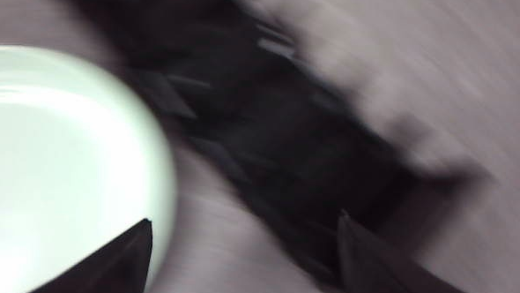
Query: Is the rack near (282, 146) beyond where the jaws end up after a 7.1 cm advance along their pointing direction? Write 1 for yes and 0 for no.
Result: 1
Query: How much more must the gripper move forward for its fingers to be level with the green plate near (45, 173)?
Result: 13.9 cm
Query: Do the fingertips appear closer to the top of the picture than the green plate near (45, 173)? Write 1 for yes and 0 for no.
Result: 0
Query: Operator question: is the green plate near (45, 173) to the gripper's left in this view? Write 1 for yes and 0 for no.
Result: 1
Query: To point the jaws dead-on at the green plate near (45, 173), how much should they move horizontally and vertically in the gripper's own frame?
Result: left: 13.6 cm, down: 5.0 cm
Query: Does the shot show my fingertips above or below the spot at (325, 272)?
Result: above
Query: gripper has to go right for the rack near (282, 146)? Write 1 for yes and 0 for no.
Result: 1
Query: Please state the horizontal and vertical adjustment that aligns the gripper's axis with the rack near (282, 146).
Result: right: 2.7 cm, down: 4.1 cm
